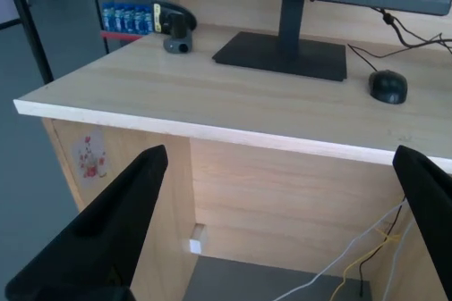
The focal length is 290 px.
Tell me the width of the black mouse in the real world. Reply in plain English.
Probably around 51 mm.
